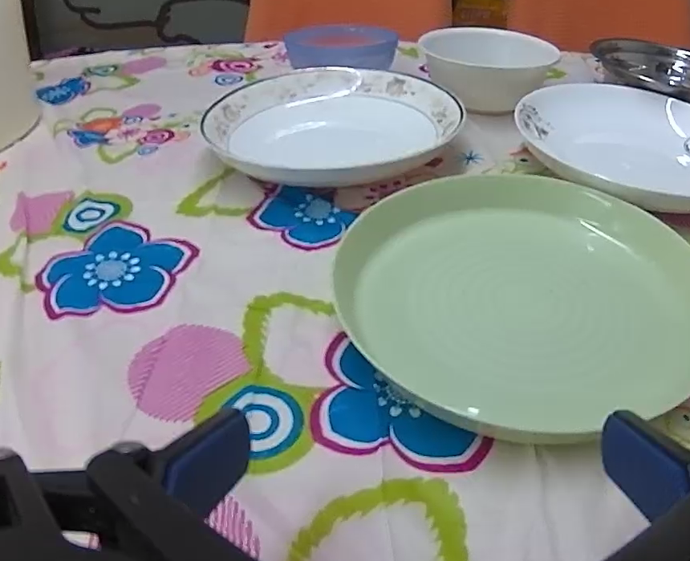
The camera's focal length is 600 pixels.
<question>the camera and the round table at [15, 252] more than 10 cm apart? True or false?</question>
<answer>true</answer>
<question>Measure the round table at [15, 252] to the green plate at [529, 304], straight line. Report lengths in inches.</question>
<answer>11.5 in</answer>
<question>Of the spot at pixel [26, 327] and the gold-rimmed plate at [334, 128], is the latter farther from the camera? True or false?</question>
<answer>true</answer>
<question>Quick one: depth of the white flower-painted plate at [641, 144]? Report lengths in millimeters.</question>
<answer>400 mm</answer>
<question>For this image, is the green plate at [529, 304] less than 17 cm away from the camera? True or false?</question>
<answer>false</answer>
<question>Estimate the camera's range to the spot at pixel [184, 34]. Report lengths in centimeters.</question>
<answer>156.8 cm</answer>
